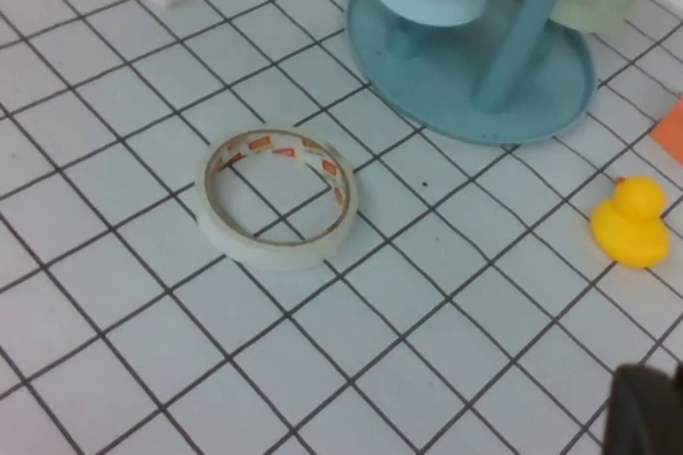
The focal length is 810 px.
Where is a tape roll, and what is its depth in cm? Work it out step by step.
Position in the image: (286, 142)
Edge pixels: (199, 199), (358, 199)
Size in the image = 358 - 199 = 159 px
Actual size ≈ 9.2 cm
Distance = focal length × actual size / size in the image = 810 × 9.2 / 159 = 46.9 cm
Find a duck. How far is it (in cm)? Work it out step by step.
Position in the image: (629, 230)
Edge pixels: (623, 179), (633, 267)
Size in the image = √((633 - 623)² + (267 - 179)²) = 89 px
Actual size ≈ 5.5 cm
Distance = focal length × actual size / size in the image = 810 × 5.5 / 89 = 50.1 cm
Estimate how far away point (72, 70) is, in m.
0.49
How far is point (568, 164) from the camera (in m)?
0.56
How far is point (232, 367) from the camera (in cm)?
40.7
